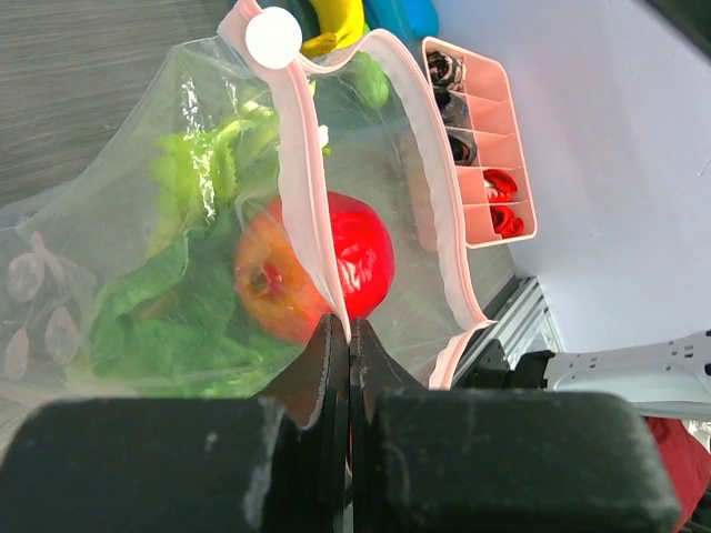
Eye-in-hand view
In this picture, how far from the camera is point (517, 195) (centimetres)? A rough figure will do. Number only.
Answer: 75
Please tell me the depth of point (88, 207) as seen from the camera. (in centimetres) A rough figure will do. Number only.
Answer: 37
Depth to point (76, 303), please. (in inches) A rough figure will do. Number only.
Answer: 14
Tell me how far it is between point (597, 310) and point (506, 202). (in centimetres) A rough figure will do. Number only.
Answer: 31
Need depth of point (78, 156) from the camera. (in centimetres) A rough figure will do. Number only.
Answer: 37
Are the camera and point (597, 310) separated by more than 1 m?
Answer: No.
